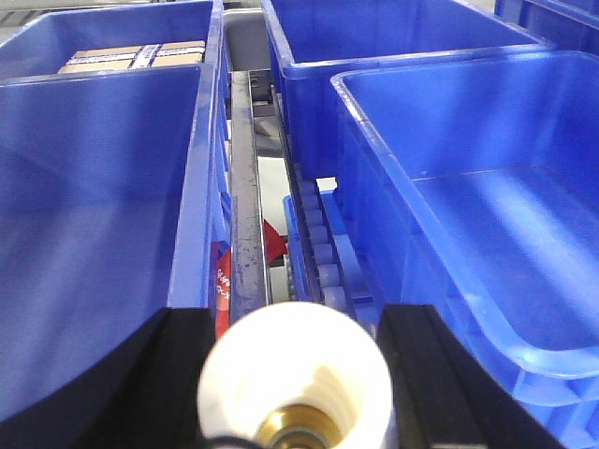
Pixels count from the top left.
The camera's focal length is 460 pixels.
Point (594,69) is how far from point (117,314)? (in cm) Just the number.

63.1

How far is it from point (574,326) over to point (117,92)? (in cm) Just the number.

54.2

Q: distance between point (126,134) and point (325,331)? (in cm) Just the number.

52.2

